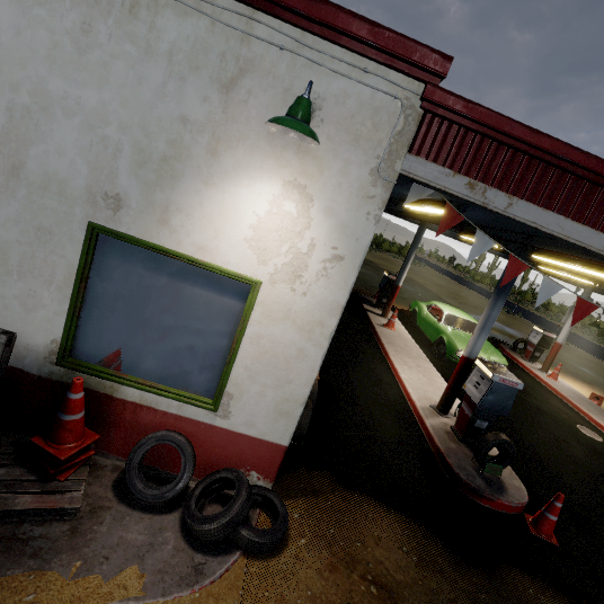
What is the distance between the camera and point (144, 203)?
3.46 m

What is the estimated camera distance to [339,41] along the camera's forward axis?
299 centimetres

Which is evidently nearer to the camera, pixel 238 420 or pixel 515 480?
pixel 238 420

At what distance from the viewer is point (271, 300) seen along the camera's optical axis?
374 cm

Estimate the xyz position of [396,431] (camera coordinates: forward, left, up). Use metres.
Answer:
(6.92, -1.80, -2.42)

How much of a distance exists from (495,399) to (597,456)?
5166 millimetres

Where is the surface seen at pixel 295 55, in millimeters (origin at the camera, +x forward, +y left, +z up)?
(3073, 51, 2188)

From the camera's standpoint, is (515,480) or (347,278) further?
(515,480)

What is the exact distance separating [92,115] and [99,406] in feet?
9.68

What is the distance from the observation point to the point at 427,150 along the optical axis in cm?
332

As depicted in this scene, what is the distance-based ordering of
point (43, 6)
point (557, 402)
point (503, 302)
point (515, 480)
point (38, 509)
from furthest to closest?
point (557, 402), point (503, 302), point (515, 480), point (38, 509), point (43, 6)

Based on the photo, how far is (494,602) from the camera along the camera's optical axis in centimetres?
426

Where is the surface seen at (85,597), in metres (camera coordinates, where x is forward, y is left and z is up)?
(3.06, 1.69, -2.31)

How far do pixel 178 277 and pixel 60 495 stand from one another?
7.45 ft

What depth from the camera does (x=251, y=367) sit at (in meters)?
3.97

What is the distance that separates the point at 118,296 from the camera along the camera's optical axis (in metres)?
3.79

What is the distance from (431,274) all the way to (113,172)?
4557cm

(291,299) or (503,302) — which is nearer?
(291,299)

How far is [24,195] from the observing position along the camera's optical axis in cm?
344

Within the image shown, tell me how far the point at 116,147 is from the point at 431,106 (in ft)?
9.53

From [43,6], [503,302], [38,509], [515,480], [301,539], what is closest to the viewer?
[43,6]

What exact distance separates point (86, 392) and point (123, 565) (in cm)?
167

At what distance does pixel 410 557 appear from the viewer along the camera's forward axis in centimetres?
445
